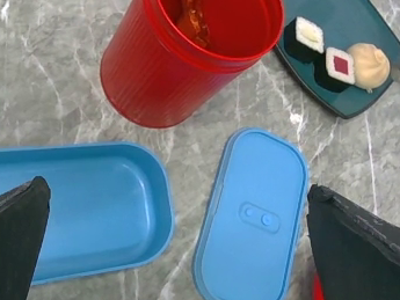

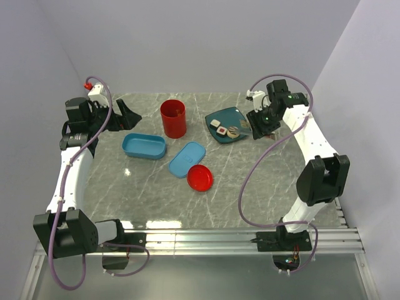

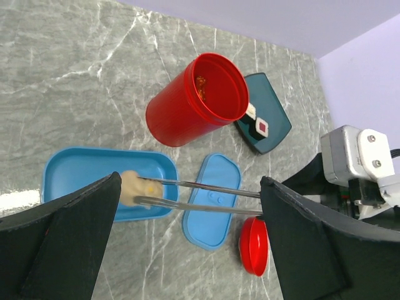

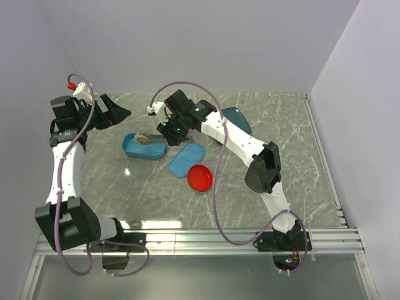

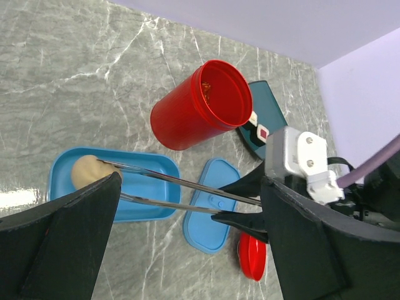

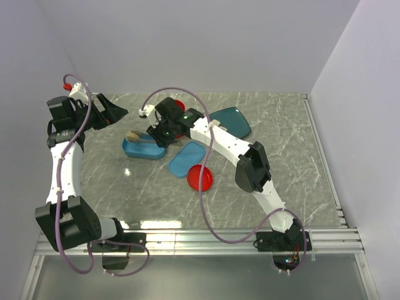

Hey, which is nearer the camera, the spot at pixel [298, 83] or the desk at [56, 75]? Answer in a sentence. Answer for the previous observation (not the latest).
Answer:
The desk at [56, 75] is nearer.
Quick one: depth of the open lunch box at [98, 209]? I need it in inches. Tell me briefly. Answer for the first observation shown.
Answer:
Maybe 15.5 inches.
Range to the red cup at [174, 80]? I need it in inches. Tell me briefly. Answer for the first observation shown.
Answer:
Depth: 13.6 inches.
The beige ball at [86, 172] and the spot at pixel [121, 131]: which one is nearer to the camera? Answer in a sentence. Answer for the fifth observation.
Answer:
The beige ball at [86, 172] is closer to the camera.
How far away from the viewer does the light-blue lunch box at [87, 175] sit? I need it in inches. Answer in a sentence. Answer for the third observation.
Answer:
That's 14.1 inches.
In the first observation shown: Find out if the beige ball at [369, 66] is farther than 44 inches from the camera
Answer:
No.
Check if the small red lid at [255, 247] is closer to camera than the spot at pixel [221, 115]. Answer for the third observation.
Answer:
No.
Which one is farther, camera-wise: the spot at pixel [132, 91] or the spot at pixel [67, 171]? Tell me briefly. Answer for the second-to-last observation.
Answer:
Probably the spot at pixel [132, 91].
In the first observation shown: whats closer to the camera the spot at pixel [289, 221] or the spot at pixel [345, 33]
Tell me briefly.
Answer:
The spot at pixel [289, 221], it seems.
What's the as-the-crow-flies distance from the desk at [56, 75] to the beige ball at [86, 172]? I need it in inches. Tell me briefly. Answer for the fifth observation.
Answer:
Around 6.7 inches.
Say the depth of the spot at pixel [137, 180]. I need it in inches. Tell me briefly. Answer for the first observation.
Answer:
16.2 inches.
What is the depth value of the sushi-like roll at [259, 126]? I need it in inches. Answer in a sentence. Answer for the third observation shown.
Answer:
The sushi-like roll at [259, 126] sits about 22.2 inches away.
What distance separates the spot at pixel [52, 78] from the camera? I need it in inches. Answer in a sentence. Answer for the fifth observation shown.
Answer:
The depth is 14.4 inches.
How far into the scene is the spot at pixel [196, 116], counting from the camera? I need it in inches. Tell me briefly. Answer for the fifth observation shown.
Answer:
Looks like 13.8 inches.
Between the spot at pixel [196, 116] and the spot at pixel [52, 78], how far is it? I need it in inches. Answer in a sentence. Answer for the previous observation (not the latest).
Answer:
They're about 8.9 inches apart.
